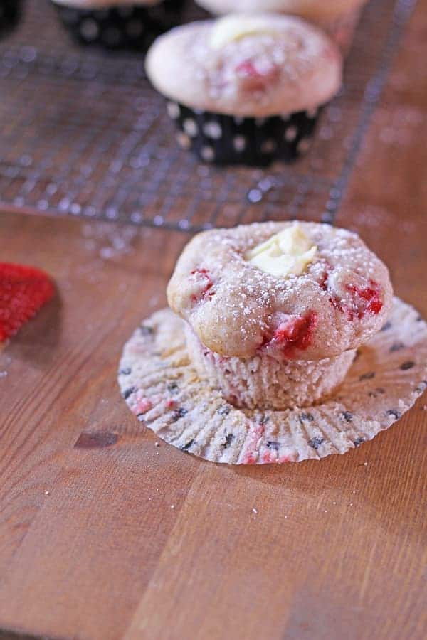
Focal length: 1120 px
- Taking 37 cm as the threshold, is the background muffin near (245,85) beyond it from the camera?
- Yes.
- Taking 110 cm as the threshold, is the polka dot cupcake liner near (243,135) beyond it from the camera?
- No.
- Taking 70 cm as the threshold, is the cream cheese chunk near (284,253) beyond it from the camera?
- No.
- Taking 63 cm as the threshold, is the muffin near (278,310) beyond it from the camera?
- No.
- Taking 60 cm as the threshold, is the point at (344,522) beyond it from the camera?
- No.
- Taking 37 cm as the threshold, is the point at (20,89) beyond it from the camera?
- Yes.
